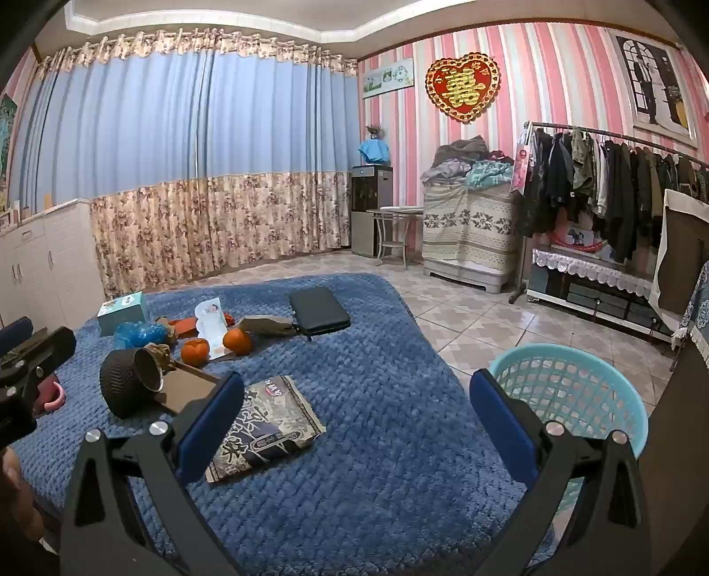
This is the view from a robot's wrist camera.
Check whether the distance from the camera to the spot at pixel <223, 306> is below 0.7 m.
Yes.

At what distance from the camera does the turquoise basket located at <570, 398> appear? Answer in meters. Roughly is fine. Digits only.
0.32

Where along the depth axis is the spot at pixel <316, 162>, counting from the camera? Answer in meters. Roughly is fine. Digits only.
2.75

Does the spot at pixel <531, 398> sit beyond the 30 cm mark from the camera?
Yes.

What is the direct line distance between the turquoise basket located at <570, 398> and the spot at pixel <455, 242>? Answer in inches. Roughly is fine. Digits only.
73

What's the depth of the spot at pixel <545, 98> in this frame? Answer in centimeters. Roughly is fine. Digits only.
143

